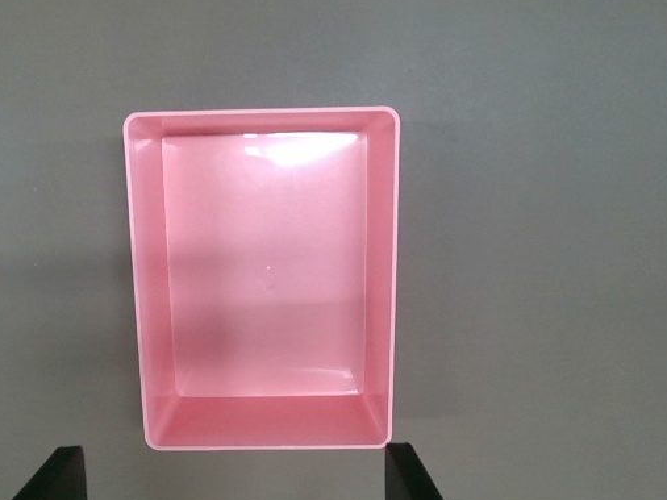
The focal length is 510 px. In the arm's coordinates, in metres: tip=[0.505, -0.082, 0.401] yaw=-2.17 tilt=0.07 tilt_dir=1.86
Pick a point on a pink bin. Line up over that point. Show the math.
Pink bin: pixel (263, 209)
Where the gripper would land: (271, 259)
Gap right in the image ≈ -0.008 m
Gap up in the image ≈ 0.055 m
Image right, in the arm's axes = (cos(yaw), sin(yaw)) = (cos(-2.17), sin(-2.17)) = (-0.564, -0.826)
Image up, in the arm's axes = (-sin(yaw), cos(yaw)) = (0.826, -0.564)
Move = gap right * image right + gap up * image up = -0.008 * (-0.564, -0.826) + 0.055 * (0.826, -0.564) = (0.050, -0.024) m
Goal = tip + move = (0.505, -0.082) + (0.050, -0.024) = (0.555, -0.106) m
Distance to move = sqrt(0.050^2 + (-0.024)^2) = 0.055 m
Already lined up (within 0.02 m)? 0.055 >= 0.02, so no
